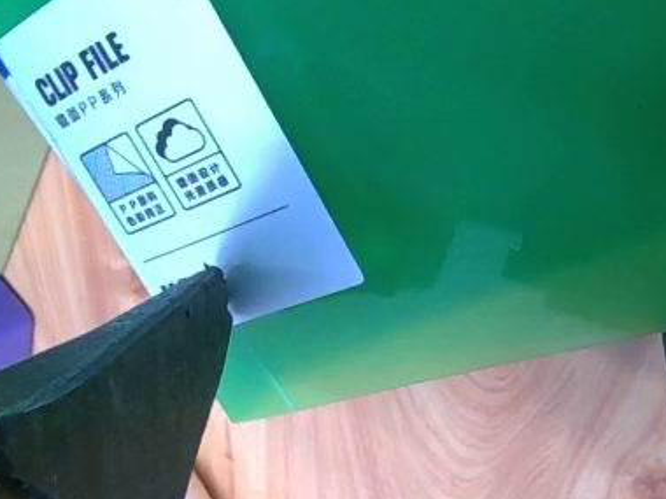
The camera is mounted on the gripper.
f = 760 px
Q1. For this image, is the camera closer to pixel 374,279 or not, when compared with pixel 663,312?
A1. no

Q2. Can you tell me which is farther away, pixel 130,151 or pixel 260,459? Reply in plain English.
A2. Pixel 260,459 is the farther one.

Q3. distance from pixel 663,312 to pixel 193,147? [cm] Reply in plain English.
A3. Just about 8.7 cm.

